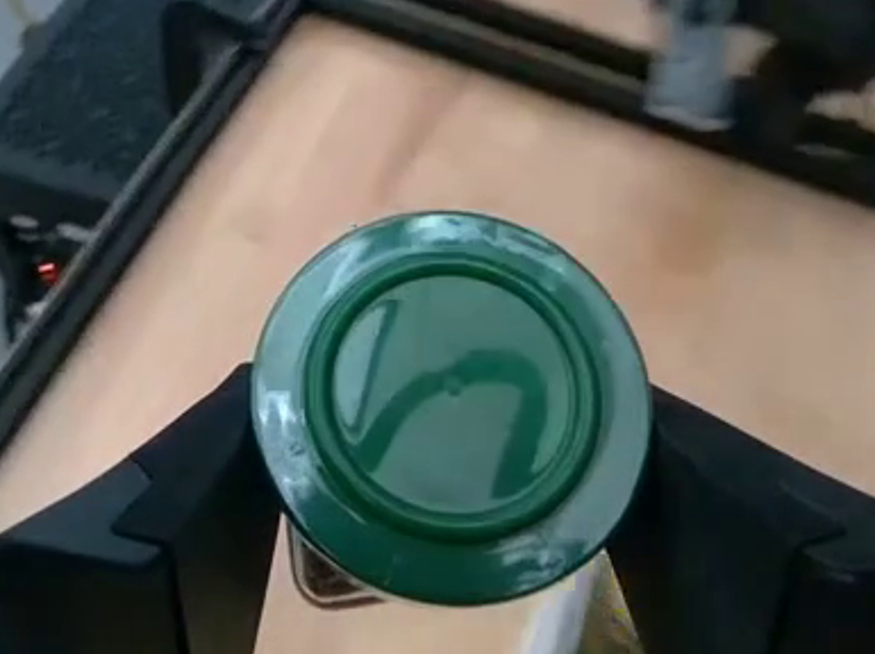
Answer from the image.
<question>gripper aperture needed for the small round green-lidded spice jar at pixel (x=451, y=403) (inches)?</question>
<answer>1.7 inches</answer>
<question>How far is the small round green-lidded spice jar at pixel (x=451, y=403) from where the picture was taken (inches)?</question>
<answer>3.2 inches</answer>
